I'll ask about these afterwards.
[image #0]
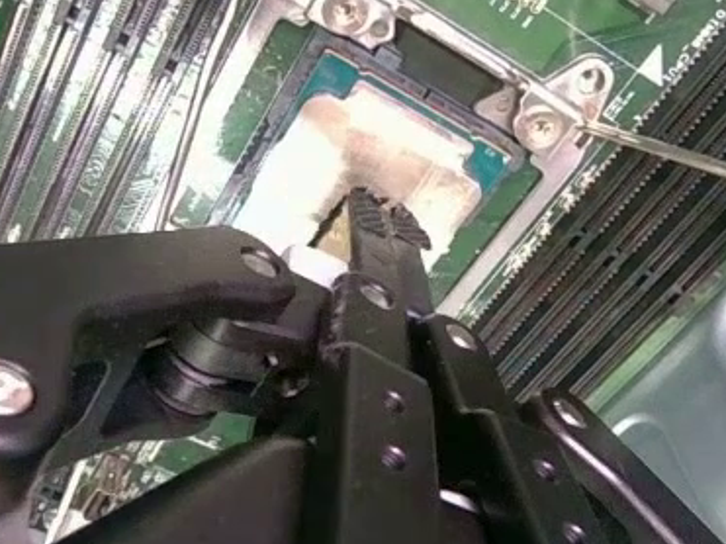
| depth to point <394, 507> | 7.5 centimetres |
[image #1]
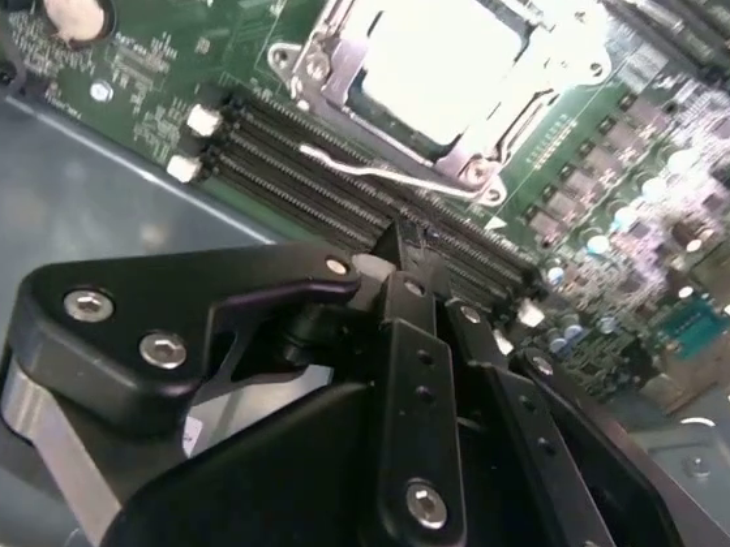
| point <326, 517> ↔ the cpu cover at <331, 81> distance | 15.1 centimetres |
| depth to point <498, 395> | 9.3 centimetres |
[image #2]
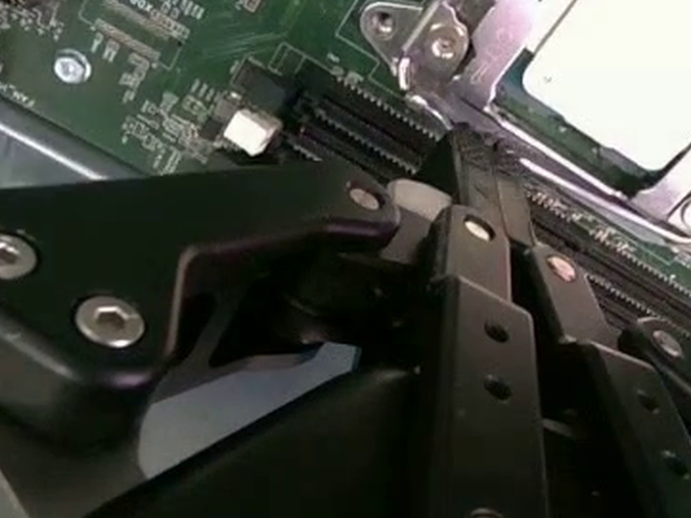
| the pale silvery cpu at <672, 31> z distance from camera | 13.9 centimetres |
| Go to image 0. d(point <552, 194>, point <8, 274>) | 12.3 centimetres |
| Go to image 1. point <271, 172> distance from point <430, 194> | 6.3 centimetres |
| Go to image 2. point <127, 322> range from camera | 7.3 centimetres |
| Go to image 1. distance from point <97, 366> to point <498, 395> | 6.5 centimetres |
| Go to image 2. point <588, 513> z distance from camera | 8.0 centimetres |
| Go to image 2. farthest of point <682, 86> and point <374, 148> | point <374, 148> |
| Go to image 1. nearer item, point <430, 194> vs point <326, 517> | point <326, 517> |
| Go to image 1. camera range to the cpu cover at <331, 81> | 17.9 centimetres |
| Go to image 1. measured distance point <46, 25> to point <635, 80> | 20.7 centimetres |
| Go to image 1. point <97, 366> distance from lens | 6.4 centimetres |
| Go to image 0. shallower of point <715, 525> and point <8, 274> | point <8, 274> |
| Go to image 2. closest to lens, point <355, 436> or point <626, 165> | point <355, 436> |
